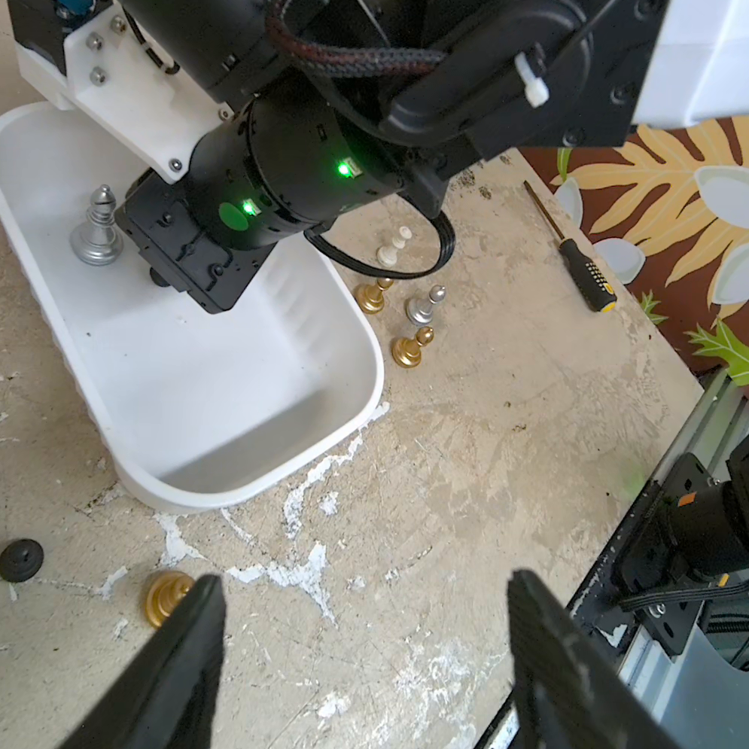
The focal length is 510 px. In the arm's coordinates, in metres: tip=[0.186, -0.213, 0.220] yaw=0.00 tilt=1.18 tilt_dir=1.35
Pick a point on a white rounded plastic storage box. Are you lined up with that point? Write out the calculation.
White rounded plastic storage box: pixel (220, 400)
Going straight down, the gripper lands at: (167, 681)
Error right in the picture ≈ -0.001 m
Error up in the picture ≈ 0.139 m
Picture right, in the arm's axes = (cos(yaw), sin(yaw)) = (cos(0.00), sin(0.00)) = (1.000, 0.000)
Picture up, in the arm's axes = (-sin(yaw), cos(yaw)) = (0.000, 1.000)
Move = error right * picture right + error up * picture up = -0.001 * (1.000, 0.000) + 0.139 * (0.000, 1.000) = (-0.001, 0.139) m
Target = tip + move = (0.186, -0.213) + (-0.001, 0.139) = (0.185, -0.074) m
Distance to move = sqrt((-0.001)^2 + 0.139^2) = 0.139 m
Lined up (within 0.02 m)? 0.139 >= 0.02, so no
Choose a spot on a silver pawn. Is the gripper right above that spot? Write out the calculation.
Silver pawn: pixel (95, 239)
Going straight down, the gripper lands at: (167, 681)
Error right in the picture ≈ -0.098 m
Error up in the picture ≈ 0.211 m
Picture right, in the arm's axes = (cos(yaw), sin(yaw)) = (cos(0.00), sin(0.00)) = (1.000, 0.000)
Picture up, in the arm's axes = (-sin(yaw), cos(yaw)) = (0.000, 1.000)
Move = error right * picture right + error up * picture up = -0.098 * (1.000, 0.000) + 0.211 * (0.000, 1.000) = (-0.098, 0.211) m
Target = tip + move = (0.186, -0.213) + (-0.098, 0.211) = (0.088, -0.002) m
Distance to move = sqrt((-0.098)^2 + 0.211^2) = 0.233 m
Lined up (within 0.02 m)? 0.233 >= 0.02, so no
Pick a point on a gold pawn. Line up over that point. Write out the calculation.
Gold pawn: pixel (160, 594)
Going straight down, the gripper lands at: (167, 681)
Error right in the picture ≈ -0.013 m
Error up in the picture ≈ 0.032 m
Picture right, in the arm's axes = (cos(yaw), sin(yaw)) = (cos(0.00), sin(0.00)) = (1.000, 0.000)
Picture up, in the arm's axes = (-sin(yaw), cos(yaw)) = (0.000, 1.000)
Move = error right * picture right + error up * picture up = -0.013 * (1.000, 0.000) + 0.032 * (0.000, 1.000) = (-0.013, 0.032) m
Target = tip + move = (0.186, -0.213) + (-0.013, 0.032) = (0.173, -0.181) m
Distance to move = sqrt((-0.013)^2 + 0.032^2) = 0.035 m
Lined up already (within 0.02 m)? 0.035 >= 0.02, so no
